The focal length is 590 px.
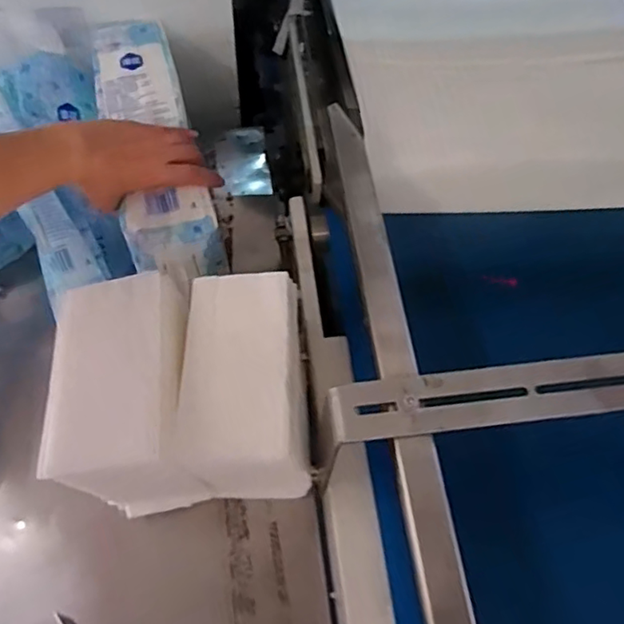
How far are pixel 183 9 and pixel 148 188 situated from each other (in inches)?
11.14

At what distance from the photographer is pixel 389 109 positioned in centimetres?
63.5

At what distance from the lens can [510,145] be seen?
2.015ft

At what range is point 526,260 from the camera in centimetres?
64.8

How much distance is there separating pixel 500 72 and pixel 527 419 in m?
0.44

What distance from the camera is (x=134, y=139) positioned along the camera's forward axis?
21.51 inches

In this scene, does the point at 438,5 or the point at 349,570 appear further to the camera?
the point at 438,5

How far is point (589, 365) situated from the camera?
1.413 feet

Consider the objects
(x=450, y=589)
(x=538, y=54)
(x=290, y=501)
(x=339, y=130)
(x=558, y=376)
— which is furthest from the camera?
(x=538, y=54)

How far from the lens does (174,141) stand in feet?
1.84

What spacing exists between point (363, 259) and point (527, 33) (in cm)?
44.3

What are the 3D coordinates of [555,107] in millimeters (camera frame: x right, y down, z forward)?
(274, -231, 644)

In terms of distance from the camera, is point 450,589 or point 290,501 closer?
point 450,589

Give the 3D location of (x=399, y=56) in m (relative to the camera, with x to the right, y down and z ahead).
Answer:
(0.103, -0.304, 0.674)

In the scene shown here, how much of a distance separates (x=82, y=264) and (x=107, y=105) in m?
0.18

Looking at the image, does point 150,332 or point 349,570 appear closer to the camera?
point 150,332

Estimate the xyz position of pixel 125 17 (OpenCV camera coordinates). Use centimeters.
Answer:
(-22.8, -36.0, 68.5)

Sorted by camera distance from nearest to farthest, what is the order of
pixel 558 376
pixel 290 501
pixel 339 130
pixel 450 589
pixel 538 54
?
pixel 450 589 < pixel 558 376 < pixel 339 130 < pixel 290 501 < pixel 538 54

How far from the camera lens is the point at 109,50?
2.175 feet

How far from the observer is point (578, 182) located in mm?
641

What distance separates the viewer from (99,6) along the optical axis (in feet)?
2.21

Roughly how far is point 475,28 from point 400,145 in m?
0.23

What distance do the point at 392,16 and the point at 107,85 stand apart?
1.184ft
